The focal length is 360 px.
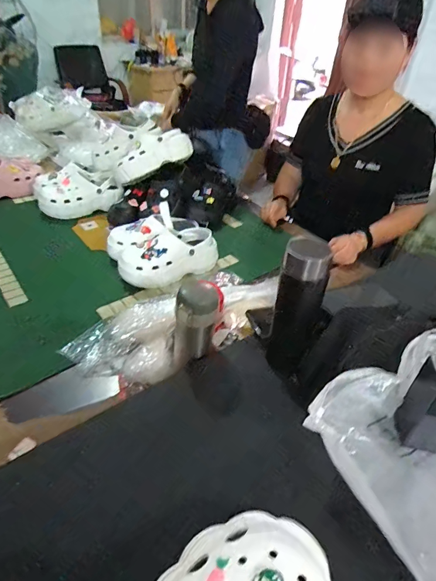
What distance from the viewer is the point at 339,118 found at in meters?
1.082

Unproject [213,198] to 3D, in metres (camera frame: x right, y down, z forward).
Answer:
(-0.014, -0.283, 1.098)

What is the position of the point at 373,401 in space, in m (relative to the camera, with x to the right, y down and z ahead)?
(0.201, 0.143, 0.470)

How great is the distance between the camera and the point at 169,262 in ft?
2.808

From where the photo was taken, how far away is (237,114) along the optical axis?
1.431 m

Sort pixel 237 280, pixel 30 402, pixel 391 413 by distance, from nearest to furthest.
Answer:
pixel 391 413 → pixel 30 402 → pixel 237 280

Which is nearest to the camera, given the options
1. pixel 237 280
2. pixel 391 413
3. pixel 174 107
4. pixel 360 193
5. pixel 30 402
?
pixel 391 413

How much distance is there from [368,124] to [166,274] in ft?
2.444

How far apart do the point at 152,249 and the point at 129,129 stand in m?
0.477

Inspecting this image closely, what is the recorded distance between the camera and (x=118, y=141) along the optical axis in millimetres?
1097

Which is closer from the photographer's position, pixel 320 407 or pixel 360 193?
pixel 320 407

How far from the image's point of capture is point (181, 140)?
1066 millimetres

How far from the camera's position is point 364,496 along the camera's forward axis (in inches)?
15.43

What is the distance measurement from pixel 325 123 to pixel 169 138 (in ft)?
1.564

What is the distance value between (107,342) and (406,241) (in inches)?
42.12

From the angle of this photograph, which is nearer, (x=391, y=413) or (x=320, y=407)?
(x=320, y=407)

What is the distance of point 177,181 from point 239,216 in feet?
0.766

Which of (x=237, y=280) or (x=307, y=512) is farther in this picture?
(x=237, y=280)

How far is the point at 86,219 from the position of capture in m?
1.062

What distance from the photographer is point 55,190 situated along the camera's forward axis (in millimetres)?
1030

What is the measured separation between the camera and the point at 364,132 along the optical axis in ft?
3.398

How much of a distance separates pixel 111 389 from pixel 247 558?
16.23 inches

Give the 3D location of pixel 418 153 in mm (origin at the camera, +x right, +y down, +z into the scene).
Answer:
(563, -385, 1007)
